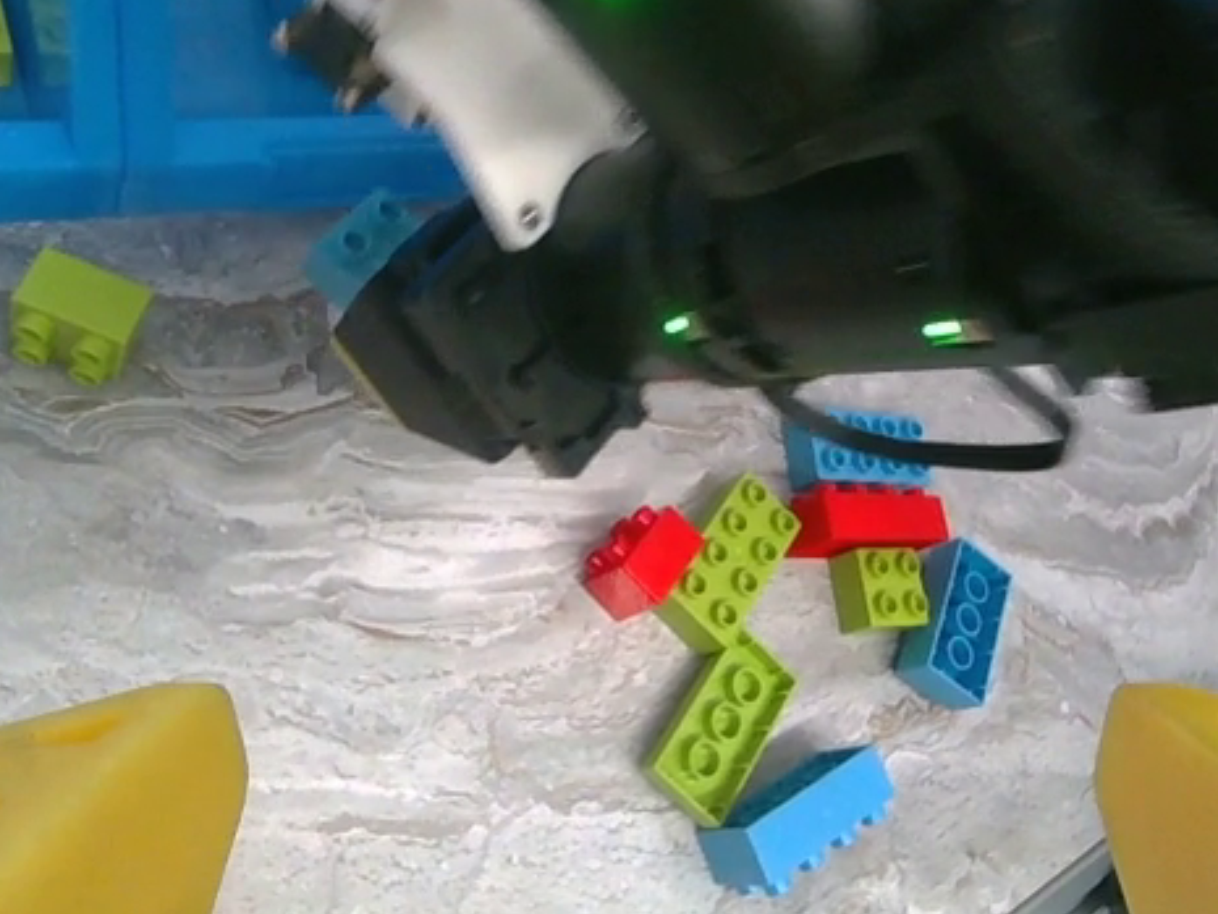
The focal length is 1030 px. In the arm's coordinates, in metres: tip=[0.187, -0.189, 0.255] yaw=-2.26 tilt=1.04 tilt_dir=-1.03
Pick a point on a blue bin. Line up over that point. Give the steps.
Blue bin: pixel (51, 163)
Where the gripper would land: (222, 855)
Offset right in the image ≈ -0.087 m
Offset up in the image ≈ 0.163 m
Image right, in the arm's axes = (cos(yaw), sin(yaw)) = (cos(-2.26), sin(-2.26)) = (-0.636, -0.772)
Image up, in the arm's axes = (-sin(yaw), cos(yaw)) = (0.772, -0.636)
Move = offset right × image right + offset up × image up = -0.087 × (-0.636, -0.772) + 0.163 × (0.772, -0.636) = (0.181, -0.037) m
New position = tip + move = (0.187, -0.189) + (0.181, -0.037) = (0.368, -0.226) m
Length of the move = √(0.181² + (-0.037)²) = 0.185 m
Lined up to begin with (within 0.02 m)? 0.185 ≥ 0.02, so no
